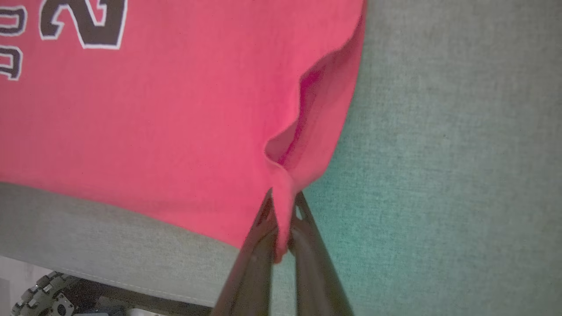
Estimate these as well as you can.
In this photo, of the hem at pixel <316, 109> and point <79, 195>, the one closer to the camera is the hem at pixel <316, 109>.
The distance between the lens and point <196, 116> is 12.7 centimeters.
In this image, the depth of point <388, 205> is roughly 11.9 centimeters.
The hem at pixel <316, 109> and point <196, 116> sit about 7.0 centimeters from each other.
